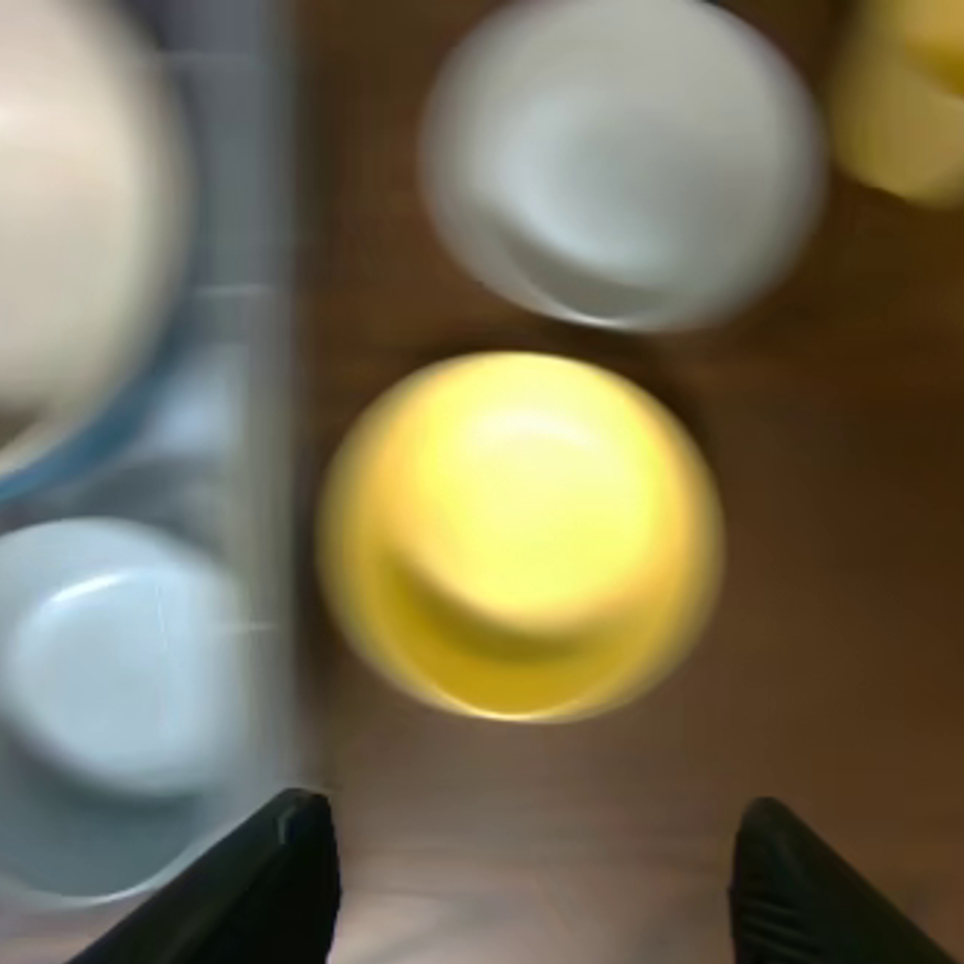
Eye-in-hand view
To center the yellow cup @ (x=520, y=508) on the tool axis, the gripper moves 0.2 centimetres left and 7.1 centimetres down.
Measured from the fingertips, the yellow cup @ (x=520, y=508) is 26.2 centimetres away.
